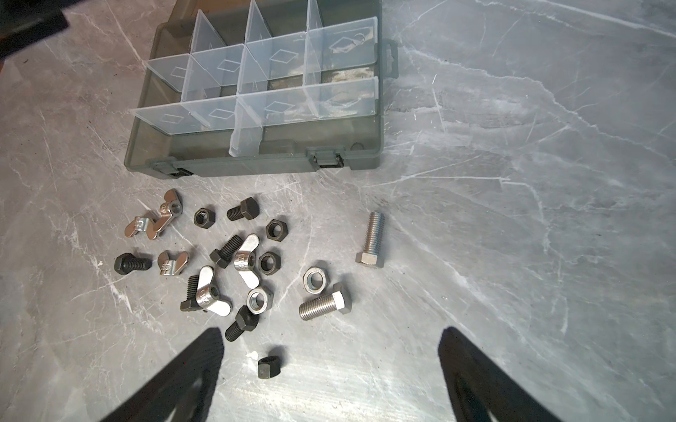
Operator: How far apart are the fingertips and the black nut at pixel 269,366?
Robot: 162 millimetres.
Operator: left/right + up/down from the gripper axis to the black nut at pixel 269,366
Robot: Left by 54 millimetres / down by 136 millimetres.
